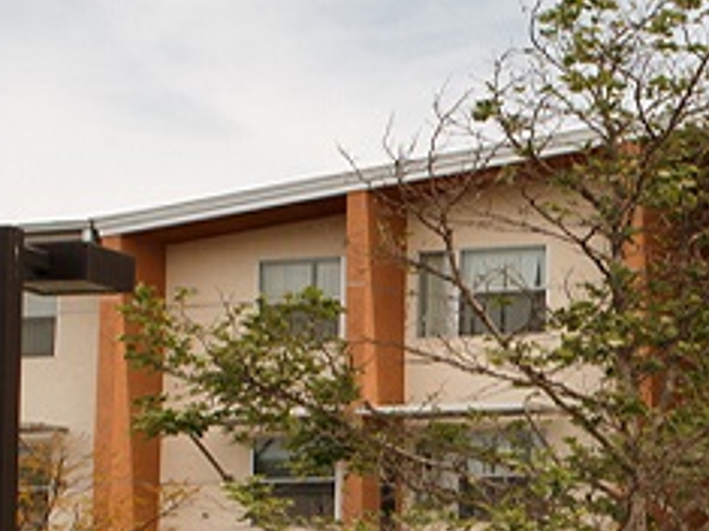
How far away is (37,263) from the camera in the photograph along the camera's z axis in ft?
38.5

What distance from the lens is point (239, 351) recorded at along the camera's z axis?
18.2m

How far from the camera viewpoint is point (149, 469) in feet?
109

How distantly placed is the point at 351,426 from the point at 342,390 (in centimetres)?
42

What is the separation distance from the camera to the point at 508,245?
30.8 meters

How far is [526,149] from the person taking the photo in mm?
18467

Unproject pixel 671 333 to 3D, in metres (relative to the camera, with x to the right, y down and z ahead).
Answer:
(2.04, 0.44, 17.53)

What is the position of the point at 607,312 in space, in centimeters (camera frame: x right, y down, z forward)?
(168, 31, 1812)

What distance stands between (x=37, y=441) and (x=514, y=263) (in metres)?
6.00

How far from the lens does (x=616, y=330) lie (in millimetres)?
17563

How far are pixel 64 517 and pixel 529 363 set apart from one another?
15.0 metres

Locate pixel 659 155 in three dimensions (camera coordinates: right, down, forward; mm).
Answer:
(2012, -732, 17977)

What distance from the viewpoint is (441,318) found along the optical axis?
3067cm

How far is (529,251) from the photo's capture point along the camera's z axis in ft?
102

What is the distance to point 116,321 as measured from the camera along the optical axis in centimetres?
3342
